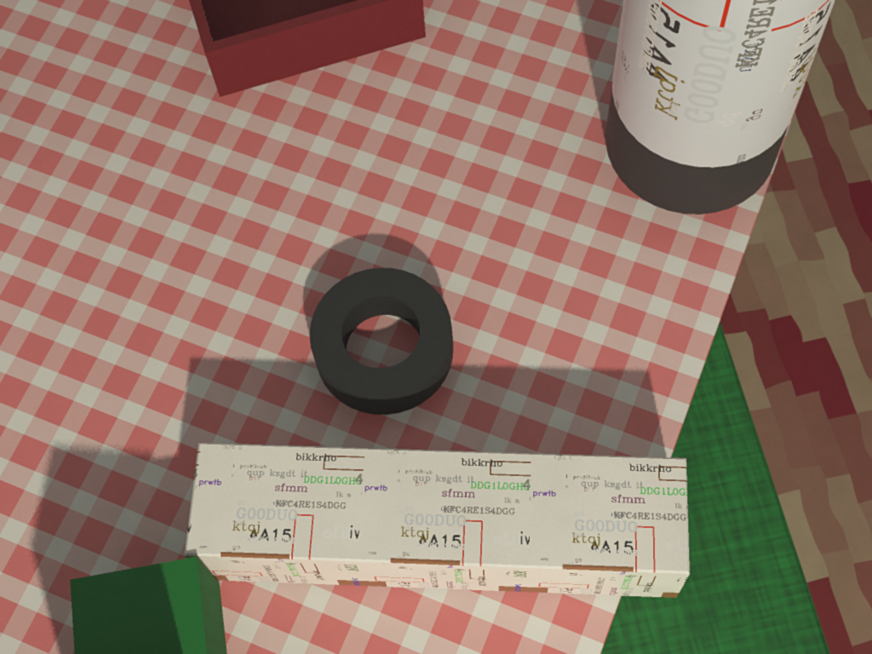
Question: Is the camera more than 300 cm away from the surface at <854, 630>? True or false?
Answer: False

Question: Is the camera more than 100 cm away from the surface at <684, 529>? True or false?
Answer: False

Question: Is the camera more than 30 cm away from the box at pixel <441, 519>? True or false?
Answer: True

Question: Is the camera more than 30 cm away from the surface at <554, 127>? True or false?
Answer: True

Question: Is the camera more than 30 cm away from the surface at <389, 542>? True or false?
Answer: True

